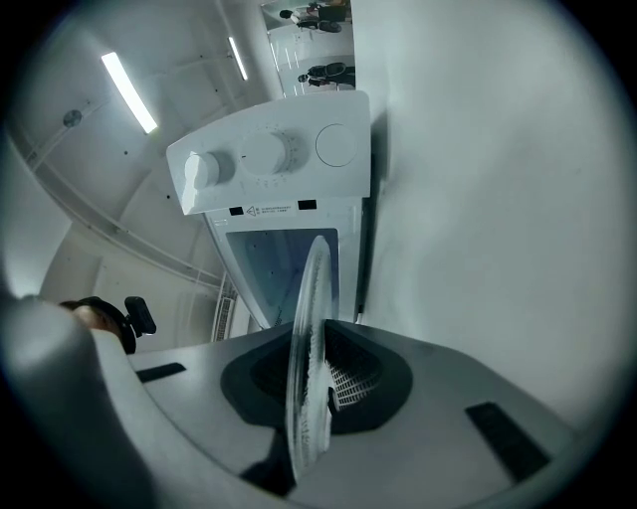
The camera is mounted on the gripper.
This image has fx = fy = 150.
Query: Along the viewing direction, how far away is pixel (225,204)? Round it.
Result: 6 inches.
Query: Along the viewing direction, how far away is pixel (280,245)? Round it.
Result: 19 inches.
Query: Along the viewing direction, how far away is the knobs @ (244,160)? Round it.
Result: 4 inches.
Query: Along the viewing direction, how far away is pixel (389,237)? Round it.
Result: 6 inches.
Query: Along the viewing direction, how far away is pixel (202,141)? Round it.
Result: 4 inches.
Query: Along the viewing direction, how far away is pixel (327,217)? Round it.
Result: 7 inches.
